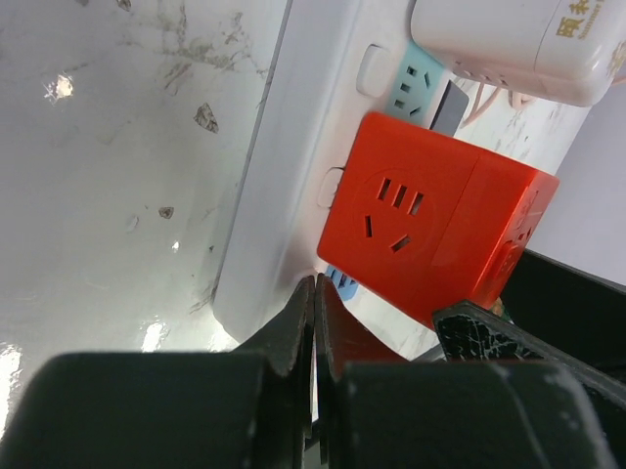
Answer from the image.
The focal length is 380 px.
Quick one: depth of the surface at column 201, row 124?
123 millimetres.
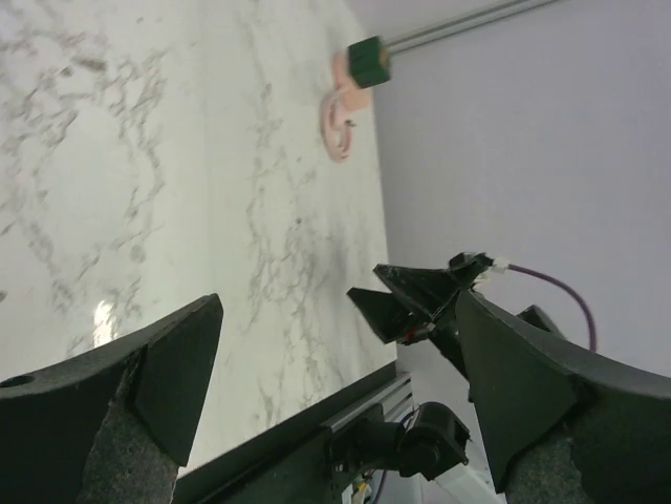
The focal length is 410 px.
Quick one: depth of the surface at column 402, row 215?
892 millimetres.
